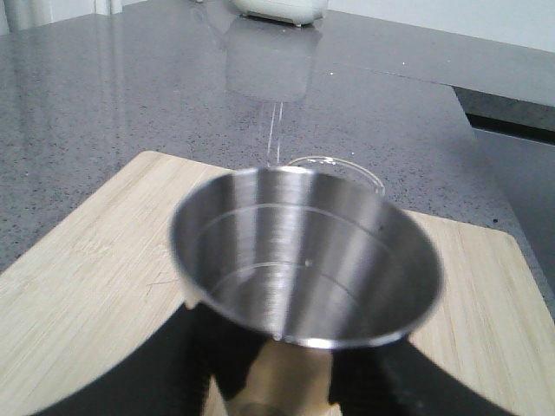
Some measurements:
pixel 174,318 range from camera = 9 cm
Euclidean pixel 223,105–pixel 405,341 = 42 cm
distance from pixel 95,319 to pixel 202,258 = 13 cm
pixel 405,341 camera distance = 8 cm
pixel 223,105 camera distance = 48 cm
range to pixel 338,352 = 6 cm
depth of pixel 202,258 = 9 cm
